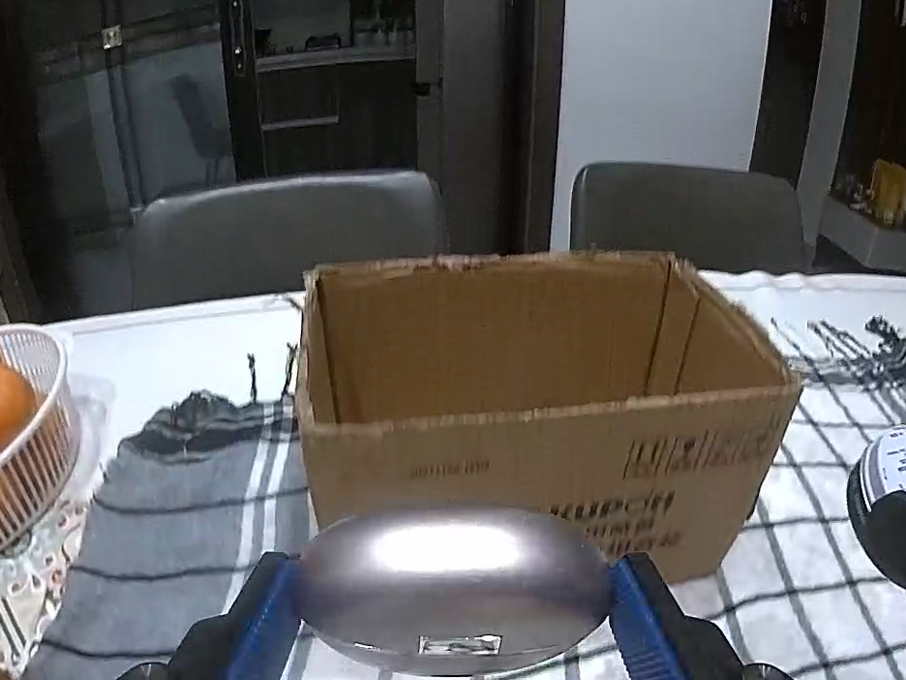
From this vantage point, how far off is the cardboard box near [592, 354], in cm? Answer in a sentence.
Along the camera's viewing axis, the cardboard box near [592, 354] is 39.0 cm out.

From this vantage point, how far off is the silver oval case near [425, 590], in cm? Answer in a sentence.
Along the camera's viewing axis, the silver oval case near [425, 590] is 9.8 cm out.

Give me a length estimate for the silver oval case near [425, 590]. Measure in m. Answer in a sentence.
Based on the photo, the length of the silver oval case near [425, 590] is estimated at 0.059 m.

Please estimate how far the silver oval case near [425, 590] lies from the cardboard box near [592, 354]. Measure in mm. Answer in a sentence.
Taking depth into account, the silver oval case near [425, 590] and the cardboard box near [592, 354] are 316 mm apart.

